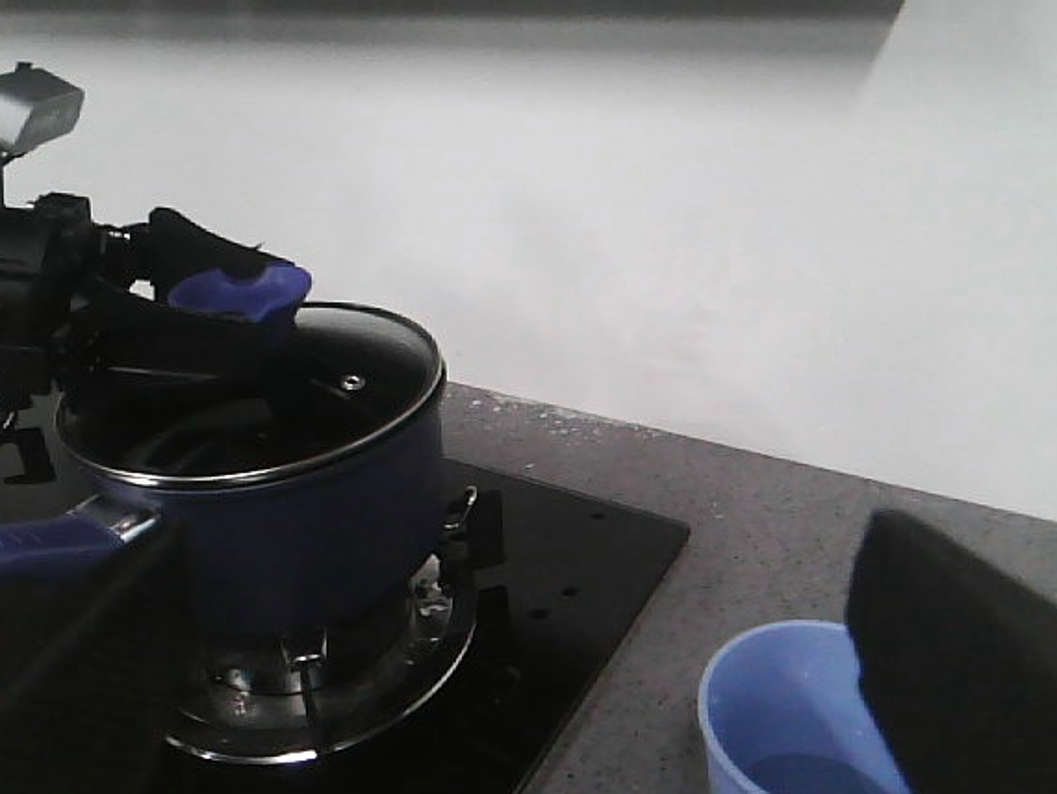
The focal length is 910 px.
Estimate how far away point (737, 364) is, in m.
0.582
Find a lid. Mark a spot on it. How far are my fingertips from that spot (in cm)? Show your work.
Where the fingertips would meet: pixel (535, 583), depth: about 11.7 cm
Lid: pixel (356, 370), depth: about 41.7 cm
Ahead = object depth - fingertip depth = 41.7 - 11.7 = 30.0 cm
Right of the fingertips: about -8.0 cm
Down from the fingertips: about -1.7 cm
Distance = sqrt(ahead^2 + right^2 + down^2) = sqrt(30.0^2 + (-8.0)^2 + (-1.7)^2) = 31.1 cm
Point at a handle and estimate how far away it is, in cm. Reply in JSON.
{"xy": [60, 546], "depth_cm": 32.9}
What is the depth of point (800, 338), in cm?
55.2
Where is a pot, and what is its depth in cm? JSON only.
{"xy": [297, 475], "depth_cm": 34.9}
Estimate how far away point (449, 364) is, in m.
0.714
